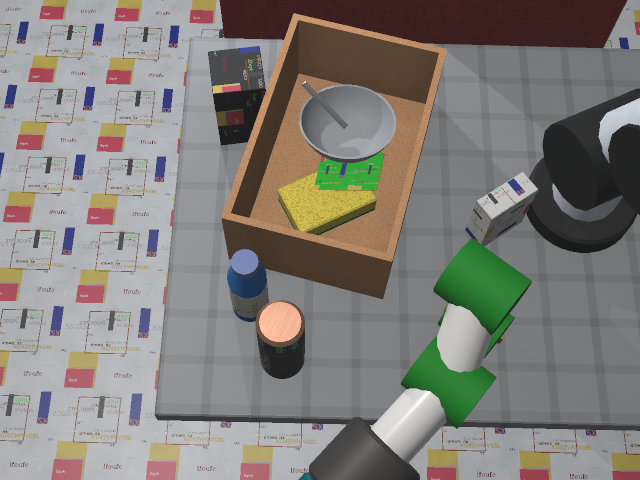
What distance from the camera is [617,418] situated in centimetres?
106.0

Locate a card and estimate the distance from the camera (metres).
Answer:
[349,174], 1.128 metres

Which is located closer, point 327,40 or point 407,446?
point 407,446

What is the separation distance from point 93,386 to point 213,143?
2.825 ft

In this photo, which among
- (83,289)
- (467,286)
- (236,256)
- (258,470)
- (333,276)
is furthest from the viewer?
(83,289)

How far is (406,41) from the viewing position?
113.0 centimetres

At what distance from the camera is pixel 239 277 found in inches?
38.99

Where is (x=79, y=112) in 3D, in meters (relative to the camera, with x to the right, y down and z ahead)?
(-0.572, -0.303, 2.142)

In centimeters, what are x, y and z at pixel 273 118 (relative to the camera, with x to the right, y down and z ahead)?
(-5.9, -15.4, 114.3)

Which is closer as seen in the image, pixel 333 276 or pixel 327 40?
pixel 333 276

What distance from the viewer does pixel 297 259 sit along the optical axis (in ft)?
3.524

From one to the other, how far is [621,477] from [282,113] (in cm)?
110.8

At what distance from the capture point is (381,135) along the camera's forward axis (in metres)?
1.132

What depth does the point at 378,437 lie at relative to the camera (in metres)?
0.692

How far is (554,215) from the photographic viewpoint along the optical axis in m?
1.129

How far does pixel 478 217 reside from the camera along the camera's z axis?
1091mm

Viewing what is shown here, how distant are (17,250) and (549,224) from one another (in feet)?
4.240

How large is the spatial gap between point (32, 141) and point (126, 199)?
0.907 ft
